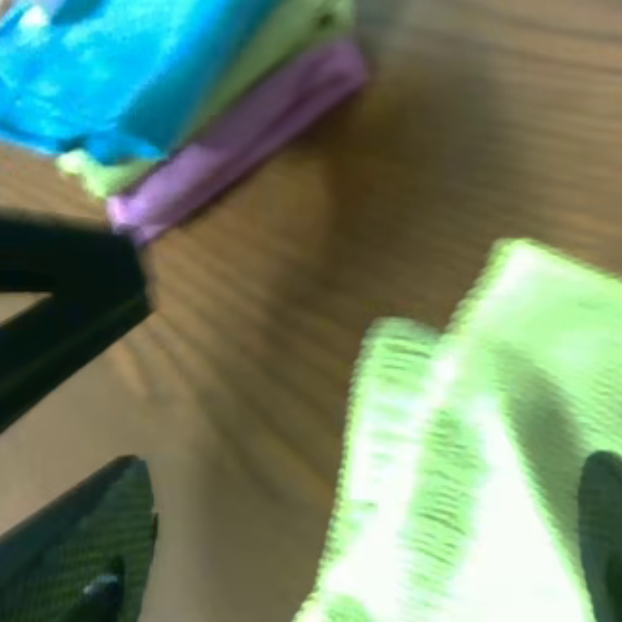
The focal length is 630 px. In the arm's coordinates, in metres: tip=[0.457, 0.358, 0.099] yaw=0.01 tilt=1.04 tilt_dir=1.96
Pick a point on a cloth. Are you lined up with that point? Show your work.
Cloth: at (327, 73)
Going straight down, the gripper lands at: (478, 533)
Error right in the image ~ -0.070 m
Error up in the image ~ 0.201 m
Image right, in the arm's axes = (cos(yaw), sin(yaw)) = (cos(0.01), sin(0.01)) = (1.000, 0.010)
Image up, in the arm's axes = (-sin(yaw), cos(yaw)) = (-0.010, 1.000)
Move = error right * image right + error up * image up = -0.070 * (1.000, 0.010) + 0.201 * (-0.010, 1.000) = (-0.072, 0.200) m
Target = tip + move = (0.457, 0.358) + (-0.072, 0.200) = (0.385, 0.558) m
Distance to move = sqrt((-0.072)**2 + 0.200**2) = 0.213 m
Lined up (within 0.02 m)? 0.213 >= 0.02, so no
